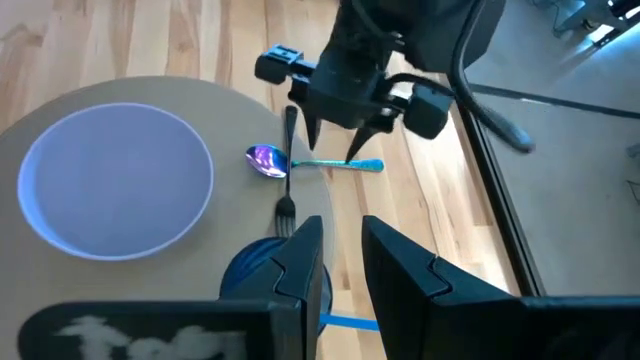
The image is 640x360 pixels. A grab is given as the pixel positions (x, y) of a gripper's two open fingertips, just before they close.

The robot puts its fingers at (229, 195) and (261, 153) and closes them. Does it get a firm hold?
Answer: No

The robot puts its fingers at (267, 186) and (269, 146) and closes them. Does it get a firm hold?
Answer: Yes

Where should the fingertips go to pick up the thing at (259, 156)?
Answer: [[264, 193], [269, 139]]

